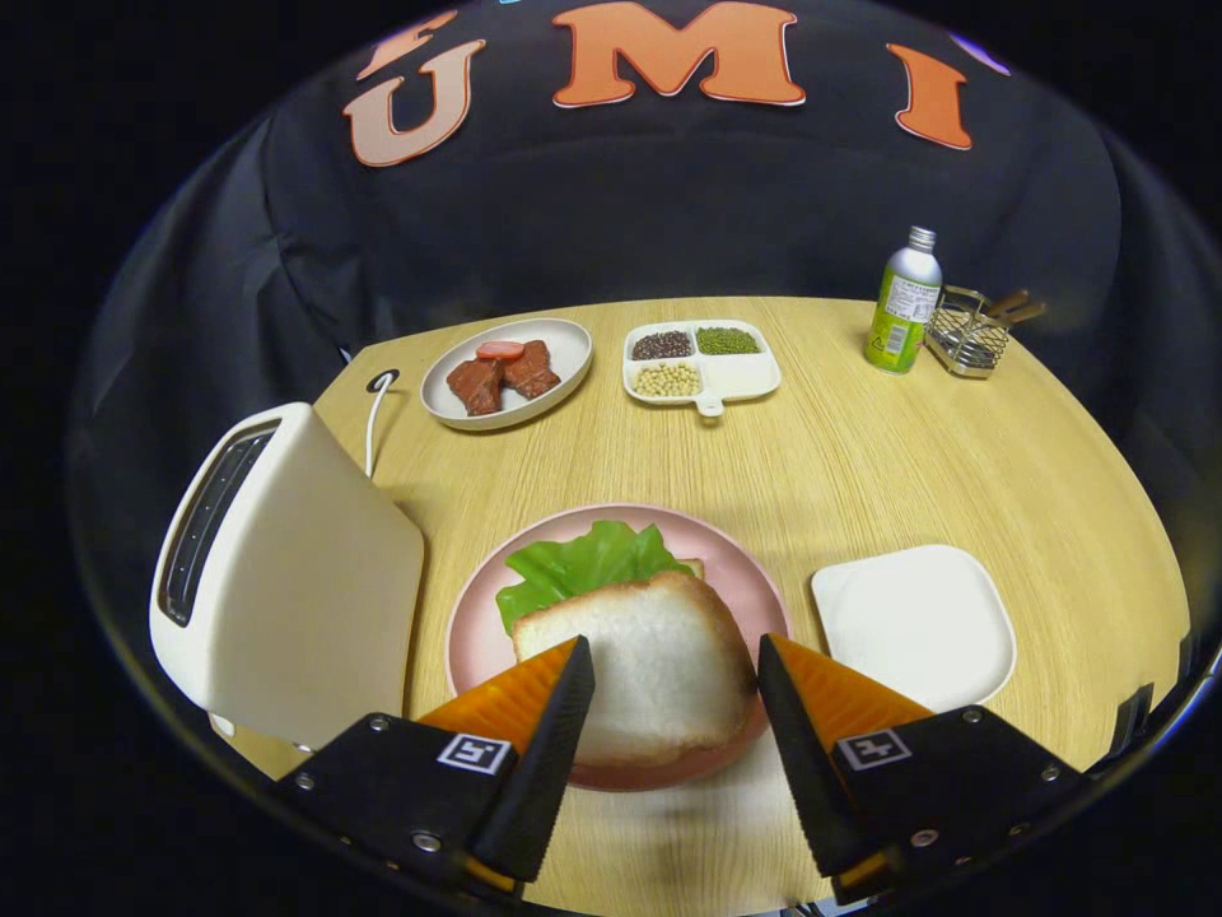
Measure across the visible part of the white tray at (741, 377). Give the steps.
Real size ≈ 17.0 cm
Edge pixels: (621, 368), (778, 368)
Apparent size = 778 − 621 = 157 px
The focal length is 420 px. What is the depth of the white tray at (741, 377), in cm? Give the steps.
Distance = focal length × real size ÷ apparent size = 420 × 17.0 ÷ 157 = 45.5 cm
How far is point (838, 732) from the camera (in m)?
0.076
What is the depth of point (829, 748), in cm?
7.0
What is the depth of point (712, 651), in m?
0.141
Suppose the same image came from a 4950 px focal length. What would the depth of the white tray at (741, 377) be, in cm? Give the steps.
Distance = focal length × real size ÷ apparent size = 4950 × 17.0 ÷ 157 = 536.0 cm
